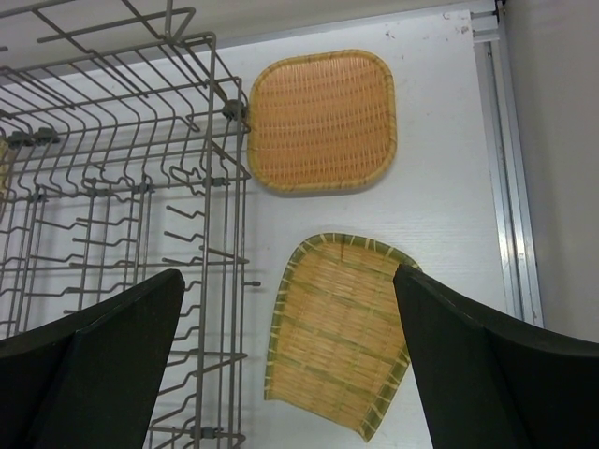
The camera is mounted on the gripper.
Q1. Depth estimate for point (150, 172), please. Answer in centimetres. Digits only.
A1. 54.6

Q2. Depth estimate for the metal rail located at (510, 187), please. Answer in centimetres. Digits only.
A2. 46.0

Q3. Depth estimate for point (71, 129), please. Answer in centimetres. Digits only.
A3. 60.1

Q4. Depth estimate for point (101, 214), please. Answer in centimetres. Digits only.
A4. 55.4

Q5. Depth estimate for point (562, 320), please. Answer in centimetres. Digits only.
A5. 40.8

